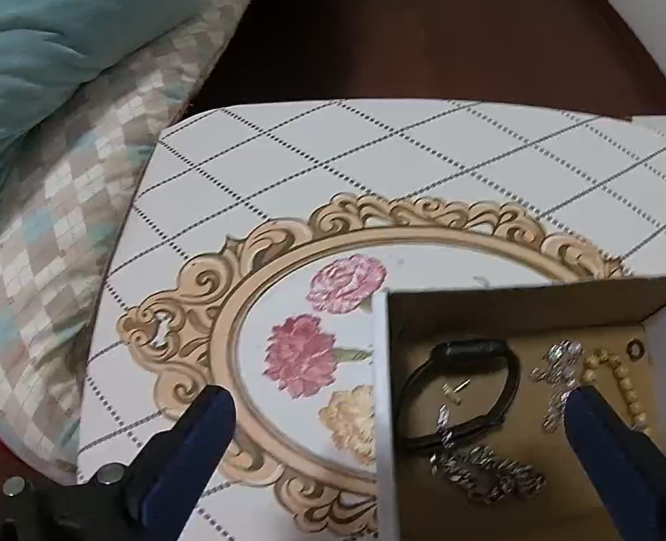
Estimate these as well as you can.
- depth reading for the black watch located at (458, 389) (centimetres): 20.6
- the cardboard box located at (523, 534) range from camera (centimetres): 15.6
- point (631, 60) or point (128, 391) farther away: point (631, 60)
- which nearer point (179, 101) or point (391, 140): point (391, 140)
- point (59, 340) depth (from camera) (centimetres): 26.3
- less depth (point (523, 192) vs point (559, 394)): point (559, 394)
